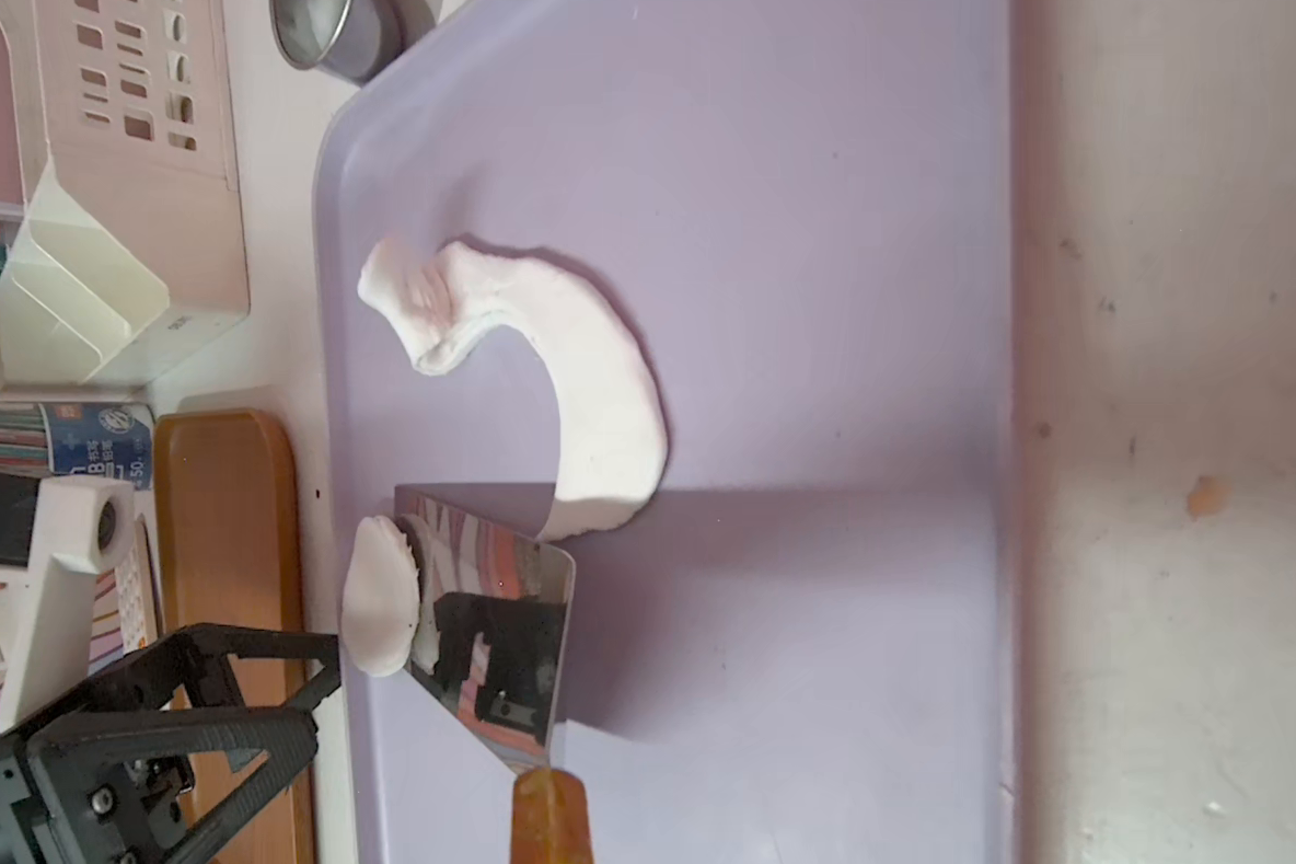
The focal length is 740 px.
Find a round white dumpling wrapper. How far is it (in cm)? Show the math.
Location: (382, 601)
Edge pixels: (375, 676), (387, 515)
Apparent span = sqrt((387 - 375)^2 + (676 - 515)^2) = 161 px
True span ≈ 6.3 cm
Distance = focal length * true span / apparent span = 740 * 6.3 / 161 = 29.0 cm
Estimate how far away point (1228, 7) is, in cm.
11.8
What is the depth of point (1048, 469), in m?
0.140
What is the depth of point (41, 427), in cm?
52.8
